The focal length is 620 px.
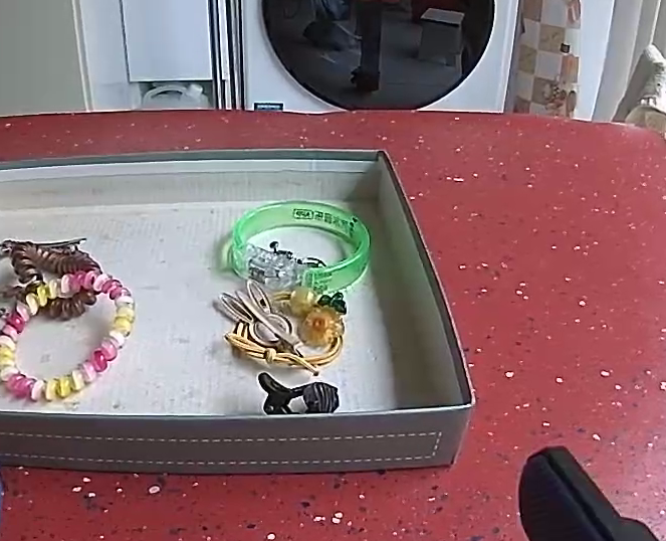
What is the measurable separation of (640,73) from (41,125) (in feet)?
2.91

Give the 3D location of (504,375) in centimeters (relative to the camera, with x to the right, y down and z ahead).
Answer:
(8.2, 4.9, 28.1)

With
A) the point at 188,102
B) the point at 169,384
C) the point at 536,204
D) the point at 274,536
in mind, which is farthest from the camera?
the point at 188,102

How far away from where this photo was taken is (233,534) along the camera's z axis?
20.8 centimetres

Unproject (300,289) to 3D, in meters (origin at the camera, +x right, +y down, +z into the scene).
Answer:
(-0.016, 0.009, 0.300)

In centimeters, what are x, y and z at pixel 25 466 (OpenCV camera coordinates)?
(-12.3, 8.0, 22.0)

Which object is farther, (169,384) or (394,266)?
(394,266)

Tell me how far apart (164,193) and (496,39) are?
111.3 cm

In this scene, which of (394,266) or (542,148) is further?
(542,148)

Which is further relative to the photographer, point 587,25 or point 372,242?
point 587,25

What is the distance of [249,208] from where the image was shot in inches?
15.10

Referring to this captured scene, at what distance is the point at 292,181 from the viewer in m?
0.39

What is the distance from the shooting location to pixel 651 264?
1.189 feet

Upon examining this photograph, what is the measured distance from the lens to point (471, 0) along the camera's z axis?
3.987 ft

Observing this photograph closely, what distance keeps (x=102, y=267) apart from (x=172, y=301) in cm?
5.3

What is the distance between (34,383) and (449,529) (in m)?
0.18

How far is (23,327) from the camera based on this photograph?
0.28m

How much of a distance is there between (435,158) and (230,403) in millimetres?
279

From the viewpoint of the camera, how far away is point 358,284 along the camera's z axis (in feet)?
1.06

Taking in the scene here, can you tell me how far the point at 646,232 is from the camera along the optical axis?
15.47 inches

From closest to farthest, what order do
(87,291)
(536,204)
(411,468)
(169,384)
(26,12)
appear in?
1. (411,468)
2. (169,384)
3. (87,291)
4. (536,204)
5. (26,12)

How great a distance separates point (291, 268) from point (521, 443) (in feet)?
0.46

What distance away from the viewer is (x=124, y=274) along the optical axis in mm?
321
